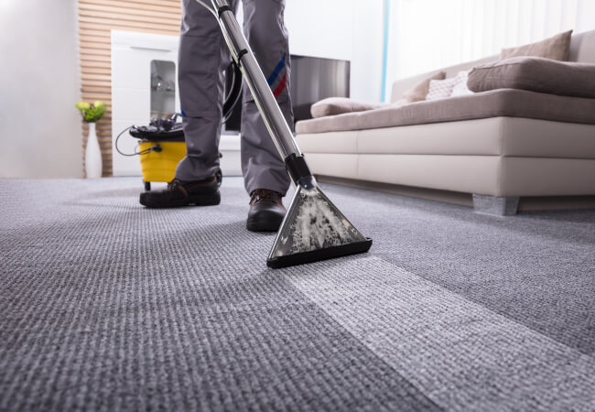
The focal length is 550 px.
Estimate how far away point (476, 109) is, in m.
2.014
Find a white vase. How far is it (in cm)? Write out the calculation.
Position in the image: (92, 154)
Edge pixels: (91, 122), (93, 178)
Span in the image = sqrt((93 - 91)^2 + (178 - 122)^2) = 56 px
Real span: about 40.7 cm
Depth = focal length * real span / span in the image = 550 * 40.7 / 56 = 399.7 cm
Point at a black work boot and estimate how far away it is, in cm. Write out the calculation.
Position in the image: (183, 194)
Edge pixels: (140, 200), (218, 190)
Span in the image = sqrt((218 - 140)^2 + (200 - 190)^2) = 79 px
Real span: about 28.8 cm
Depth = focal length * real span / span in the image = 550 * 28.8 / 79 = 200.5 cm
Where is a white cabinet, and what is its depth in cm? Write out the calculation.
Position in the image: (139, 96)
Edge pixels: (113, 30), (225, 175)
Span in the image = sqrt((225 - 113)^2 + (175 - 30)^2) = 183 px
Real span: about 131.2 cm
Depth = focal length * real span / span in the image = 550 * 131.2 / 183 = 394.3 cm
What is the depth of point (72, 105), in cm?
426.4
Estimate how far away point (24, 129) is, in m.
4.137
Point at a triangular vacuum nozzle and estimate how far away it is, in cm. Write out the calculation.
Position in the image: (314, 231)
Edge pixels: (275, 239), (354, 226)
Span in the image = sqrt((354 - 275)^2 + (239 - 226)^2) = 80 px
Real span: about 19.5 cm
Depth = focal length * real span / span in the image = 550 * 19.5 / 80 = 134.1 cm
